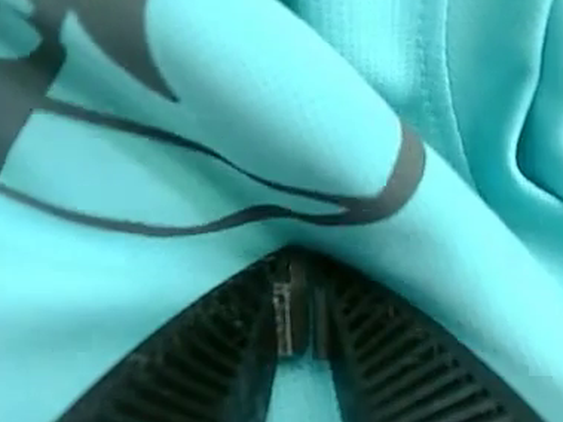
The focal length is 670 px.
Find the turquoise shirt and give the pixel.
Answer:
[235, 103]

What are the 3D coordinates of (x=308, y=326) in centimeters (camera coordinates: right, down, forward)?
(0.5, 2.0, 12.1)

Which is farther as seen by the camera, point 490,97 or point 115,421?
point 490,97

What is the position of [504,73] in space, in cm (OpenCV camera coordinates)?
(4.1, -2.5, 12.0)

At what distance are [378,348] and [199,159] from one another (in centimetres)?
4.6

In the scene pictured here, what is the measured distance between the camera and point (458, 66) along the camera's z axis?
121mm

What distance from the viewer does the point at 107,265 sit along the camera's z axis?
0.413 ft

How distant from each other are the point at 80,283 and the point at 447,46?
0.079 meters

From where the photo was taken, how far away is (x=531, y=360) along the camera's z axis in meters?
0.117

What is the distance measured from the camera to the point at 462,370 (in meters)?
0.097

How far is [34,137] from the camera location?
0.404 ft

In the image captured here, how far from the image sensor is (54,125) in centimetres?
12.3

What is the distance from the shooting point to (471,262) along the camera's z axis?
0.373ft

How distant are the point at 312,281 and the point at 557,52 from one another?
0.061m

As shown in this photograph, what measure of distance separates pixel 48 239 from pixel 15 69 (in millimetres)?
31

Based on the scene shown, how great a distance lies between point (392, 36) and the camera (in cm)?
11.6
